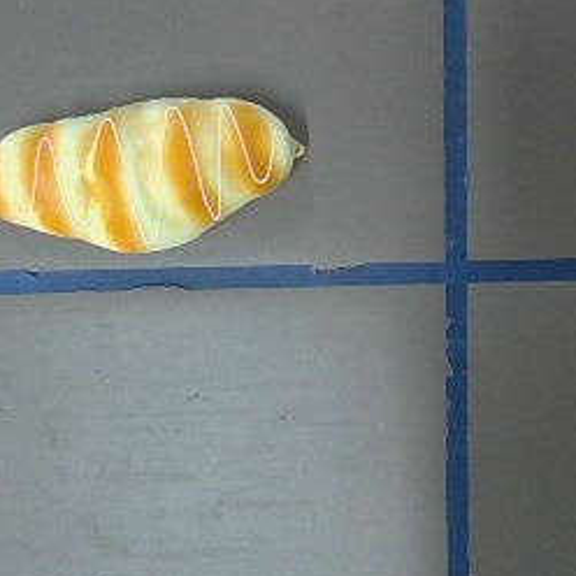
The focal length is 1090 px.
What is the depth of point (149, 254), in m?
0.48
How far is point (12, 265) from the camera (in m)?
0.49
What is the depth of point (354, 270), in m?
0.48
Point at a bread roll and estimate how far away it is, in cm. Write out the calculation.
Position in the image: (138, 175)
Edge pixels: (127, 104), (159, 252)
Size in pixels = sqrt((159 - 127)**2 + (252 - 104)**2) = 151 px
True size ~ 6.2 cm
Distance from the camera = focal length * true size / size in pixels = 1090 * 6.2 / 151 = 44.8 cm
